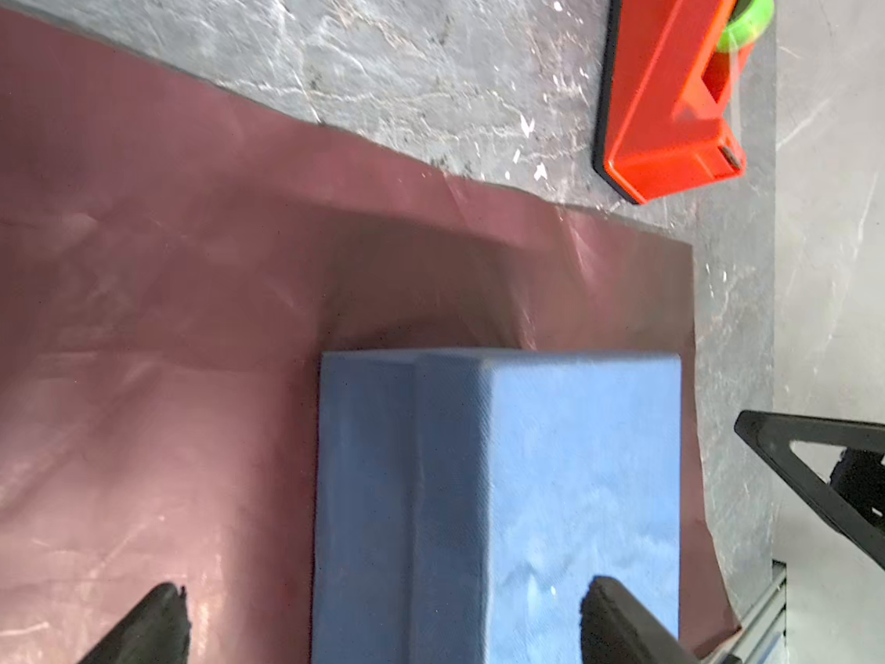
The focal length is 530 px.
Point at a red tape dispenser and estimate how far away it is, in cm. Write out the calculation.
Position in the image: (678, 59)
Edge pixels: (608, 36), (750, 52)
Size in the image = sqrt((750 - 608)^2 + (52 - 36)^2) = 143 px
Physical size ≈ 8.2 cm
Depth = focal length * physical size / size in the image = 530 * 8.2 / 143 = 30.4 cm
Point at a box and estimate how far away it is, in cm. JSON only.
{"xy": [498, 561], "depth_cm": 13.4}
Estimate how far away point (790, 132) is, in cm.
65.0
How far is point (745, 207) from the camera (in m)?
0.54
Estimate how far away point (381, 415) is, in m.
0.16
